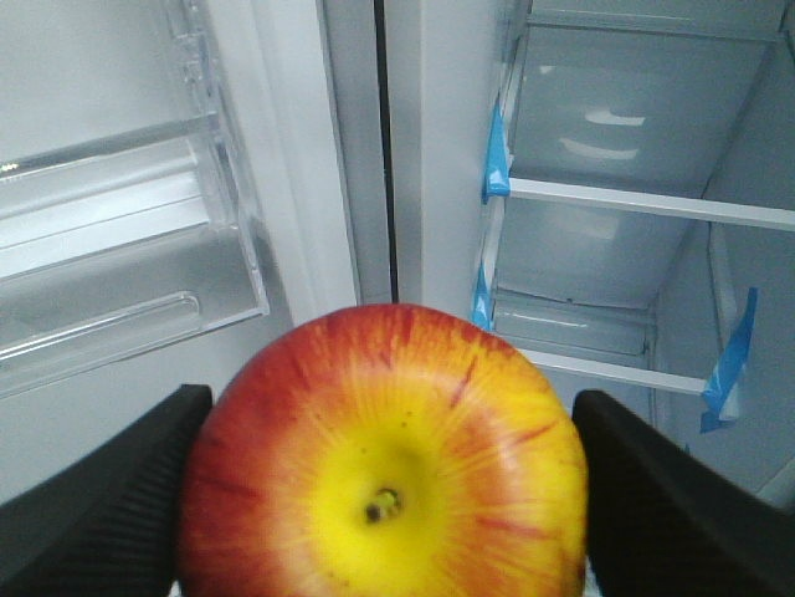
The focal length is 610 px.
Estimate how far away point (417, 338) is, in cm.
10.3
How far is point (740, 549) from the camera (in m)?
0.069
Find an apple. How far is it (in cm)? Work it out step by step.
Position in the image: (388, 454)
Edges: (191, 450), (581, 450)
Span in pixels = 581 − 191 = 390 px
Real span ≈ 6.5 cm
Distance = focal length × real span ÷ span in pixels = 610 × 6.5 ÷ 390 = 10.2 cm
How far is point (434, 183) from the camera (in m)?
0.328
